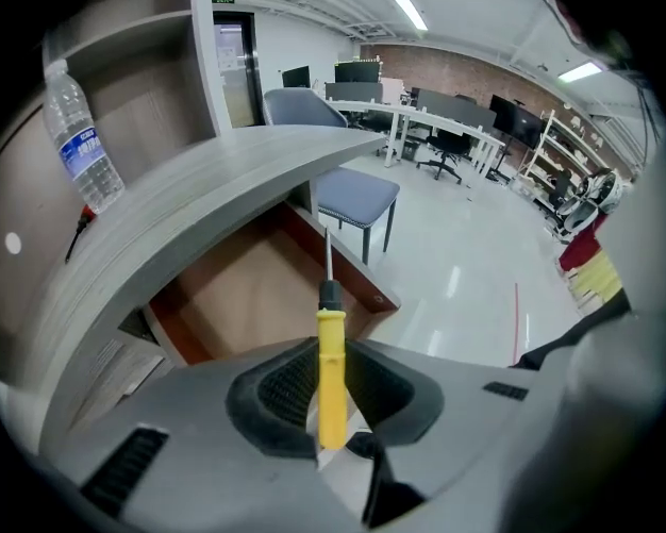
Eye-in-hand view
Question: the depth at the blue-grey chair near (x=350, y=194) in inches?
Answer: Approx. 24.8 inches

Question: Between the open drawer near (x=236, y=303) and the blue-grey chair near (x=350, y=194), how far is it in inches?
Answer: Approx. 23.8 inches

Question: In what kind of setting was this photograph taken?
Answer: The photograph was taken indoors, in a room resembling an office or workshop with desks, chairs and shelving.

Question: What is the Euclidean distance between the screwdriver near (x=329, y=326) and the curved grey tabletop near (x=202, y=189) in inches?
Answer: Approx. 4.6 inches

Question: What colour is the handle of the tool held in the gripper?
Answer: The handle is mainly yellow, with a black section near the shaft.

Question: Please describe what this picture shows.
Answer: The picture shows a gripper holding a screwdriver in front of an open, apparently empty drawer beneath a grey desk on which a clear plastic bottle stands, with a chair and further desks in the room beyond.

